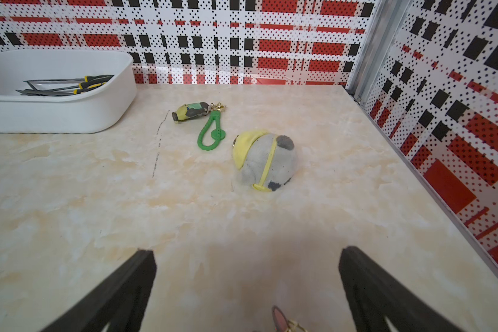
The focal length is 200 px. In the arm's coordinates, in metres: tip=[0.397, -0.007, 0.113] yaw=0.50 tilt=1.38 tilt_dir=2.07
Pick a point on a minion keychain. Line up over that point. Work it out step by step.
Minion keychain: pixel (196, 109)
Where the gripper would land: (243, 327)
Gap right in the picture ≈ -0.080 m
Gap up in the picture ≈ 0.250 m
Picture right, in the arm's axes = (cos(yaw), sin(yaw)) = (cos(0.50), sin(0.50)) = (0.878, 0.479)
Picture up, in the arm's axes = (-sin(yaw), cos(yaw)) = (-0.479, 0.878)
Move = gap right × picture right + gap up × picture up = -0.080 × (0.878, 0.479) + 0.250 × (-0.479, 0.878) = (-0.190, 0.181) m
Target = tip + move = (0.397, -0.007) + (-0.190, 0.181) = (0.207, 0.174) m
Length of the move = √((-0.190)² + 0.181²) = 0.262 m
Lined up already (within 0.02 m)? 0.262 ≥ 0.02, so no
